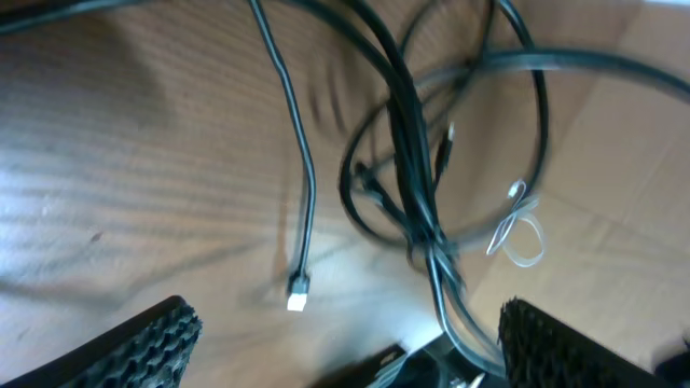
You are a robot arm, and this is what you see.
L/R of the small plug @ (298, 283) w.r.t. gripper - left
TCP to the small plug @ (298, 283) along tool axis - 13 centimeters
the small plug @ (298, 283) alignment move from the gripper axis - left 4 centimeters / down 10 centimeters
